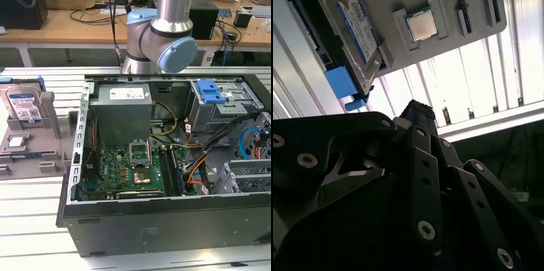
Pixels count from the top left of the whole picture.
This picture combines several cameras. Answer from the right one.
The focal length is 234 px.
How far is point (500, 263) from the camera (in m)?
0.064
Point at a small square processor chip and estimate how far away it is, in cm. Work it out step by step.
Position in the image: (422, 25)
Edge pixels: (418, 13), (426, 38)
Size in the image = sqrt((426 - 418)^2 + (38 - 13)^2) = 26 px
True size ≈ 3.3 cm
Depth = focal length * true size / size in the image = 234 * 3.3 / 26 = 29.7 cm
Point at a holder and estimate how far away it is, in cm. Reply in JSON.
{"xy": [461, 19], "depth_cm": 28.8}
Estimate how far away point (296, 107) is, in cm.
39.9
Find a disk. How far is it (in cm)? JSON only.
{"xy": [358, 23], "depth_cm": 25.0}
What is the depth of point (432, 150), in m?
0.129
